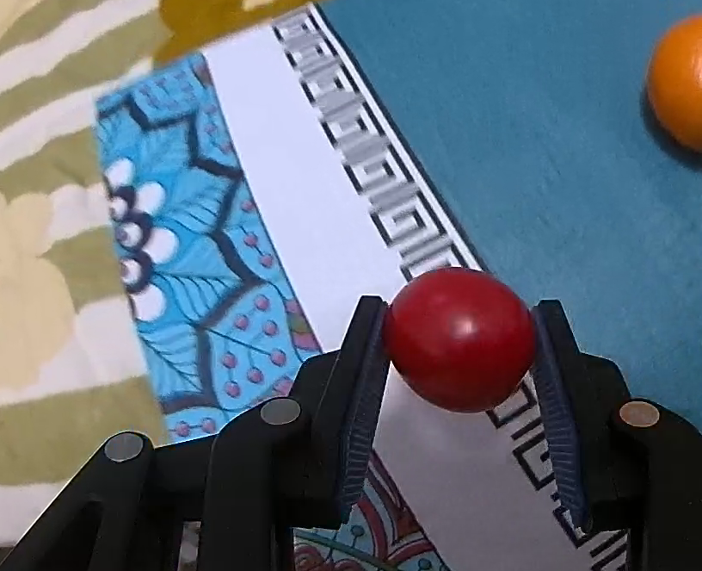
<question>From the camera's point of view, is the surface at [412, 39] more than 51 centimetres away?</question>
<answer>No.</answer>
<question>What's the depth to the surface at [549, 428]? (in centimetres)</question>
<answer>Roughly 9.6 centimetres.</answer>
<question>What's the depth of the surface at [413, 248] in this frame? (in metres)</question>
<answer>Roughly 0.191 metres.</answer>
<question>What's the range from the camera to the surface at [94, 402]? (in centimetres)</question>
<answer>Roughly 39.7 centimetres.</answer>
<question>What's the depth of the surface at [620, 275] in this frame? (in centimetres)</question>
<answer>Roughly 17.4 centimetres.</answer>
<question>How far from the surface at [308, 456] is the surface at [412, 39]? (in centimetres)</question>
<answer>Roughly 20.5 centimetres.</answer>
